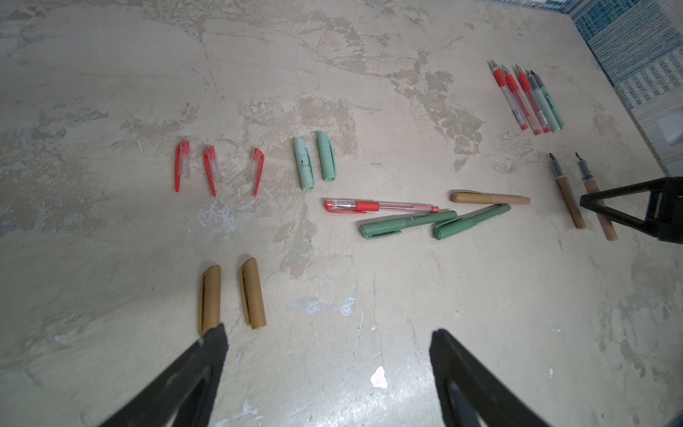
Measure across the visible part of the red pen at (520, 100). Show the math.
Real size ≈ 13.8 cm
Edge pixels: (502, 66), (538, 134)
Size in pixels = √((538 - 502)² + (134 - 66)²) = 77 px
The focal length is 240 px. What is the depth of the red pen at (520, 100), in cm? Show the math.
Depth = focal length · real size / size in pixels = 240 · 13.8 / 77 = 43.0 cm
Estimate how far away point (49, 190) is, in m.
0.209
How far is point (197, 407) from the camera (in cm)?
8.3
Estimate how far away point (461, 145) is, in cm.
36.1
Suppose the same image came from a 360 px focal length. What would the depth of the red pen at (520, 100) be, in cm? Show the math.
Depth = focal length · real size / size in pixels = 360 · 13.8 / 77 = 64.5 cm
